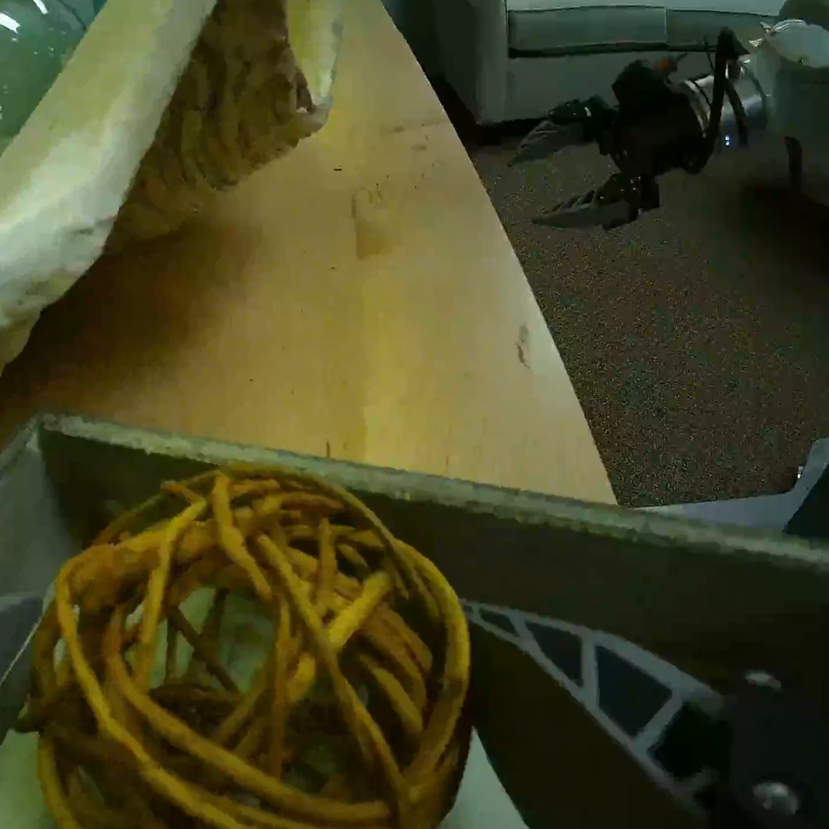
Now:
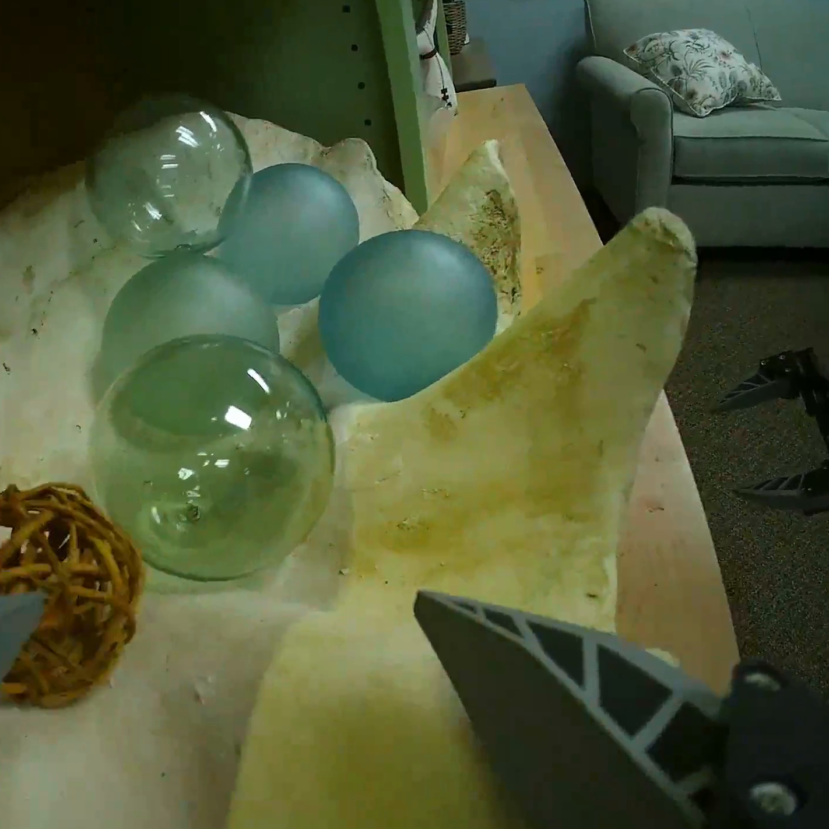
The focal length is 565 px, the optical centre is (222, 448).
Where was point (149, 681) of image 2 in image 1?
out of view
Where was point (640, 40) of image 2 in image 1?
out of view
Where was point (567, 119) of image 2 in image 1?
[414, 16]
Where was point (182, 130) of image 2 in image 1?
out of view
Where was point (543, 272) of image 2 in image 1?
[341, 47]
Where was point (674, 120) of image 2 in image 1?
out of view
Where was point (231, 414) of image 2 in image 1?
out of view
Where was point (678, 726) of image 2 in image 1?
on the gripper
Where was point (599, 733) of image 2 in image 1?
on the gripper
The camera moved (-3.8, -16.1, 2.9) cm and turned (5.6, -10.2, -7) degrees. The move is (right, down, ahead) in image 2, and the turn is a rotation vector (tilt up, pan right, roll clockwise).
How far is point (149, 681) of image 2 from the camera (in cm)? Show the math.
Match in image 1: out of view, so can't triangulate
Estimated depth ≈ 20.4 cm
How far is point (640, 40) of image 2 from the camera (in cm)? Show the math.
Match in image 1: out of view, so can't triangulate
Estimated depth ≈ 166.2 cm
